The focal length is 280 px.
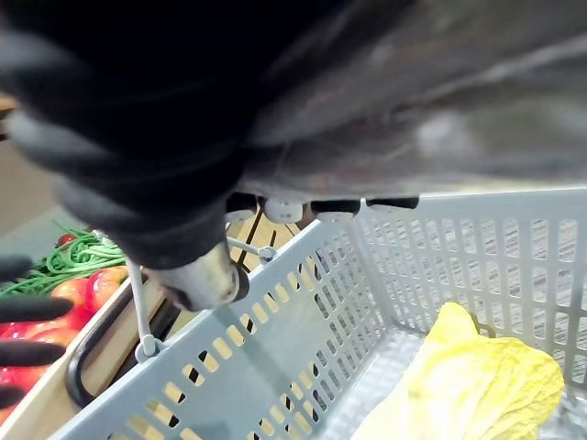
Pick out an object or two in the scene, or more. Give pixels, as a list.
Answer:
- yellow leafy vegetable [477, 384]

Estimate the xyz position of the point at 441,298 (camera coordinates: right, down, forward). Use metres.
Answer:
(0.159, 0.069, 0.281)

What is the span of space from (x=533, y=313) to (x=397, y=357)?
143mm

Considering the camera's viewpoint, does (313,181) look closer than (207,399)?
Yes

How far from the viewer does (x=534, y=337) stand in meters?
0.23

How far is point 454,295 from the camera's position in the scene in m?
0.27

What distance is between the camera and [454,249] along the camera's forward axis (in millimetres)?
242

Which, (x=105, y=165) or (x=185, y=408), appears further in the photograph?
(x=185, y=408)

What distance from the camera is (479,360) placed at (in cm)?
21.8

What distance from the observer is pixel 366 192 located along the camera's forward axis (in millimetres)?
68

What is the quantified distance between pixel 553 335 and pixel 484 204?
0.413ft

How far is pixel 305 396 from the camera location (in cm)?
27.1

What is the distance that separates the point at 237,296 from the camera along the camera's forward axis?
0.11m

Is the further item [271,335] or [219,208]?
[271,335]

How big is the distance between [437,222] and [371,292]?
13.0 centimetres

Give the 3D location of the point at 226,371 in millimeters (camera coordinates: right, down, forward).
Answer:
(-47, 111, 217)

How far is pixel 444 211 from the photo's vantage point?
23.1 cm

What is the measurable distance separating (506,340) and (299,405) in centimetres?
18.9
